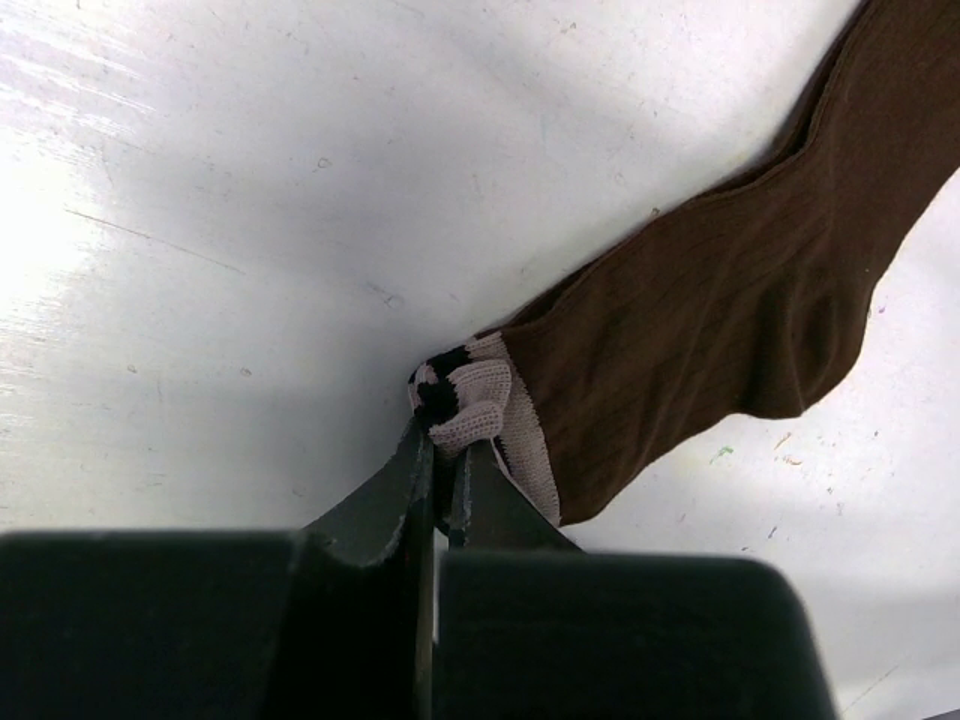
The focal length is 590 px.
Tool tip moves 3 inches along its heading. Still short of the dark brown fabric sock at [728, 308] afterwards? No
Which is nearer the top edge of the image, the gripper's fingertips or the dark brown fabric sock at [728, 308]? The dark brown fabric sock at [728, 308]
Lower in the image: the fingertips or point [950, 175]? The fingertips
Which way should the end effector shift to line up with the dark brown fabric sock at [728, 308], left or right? Right
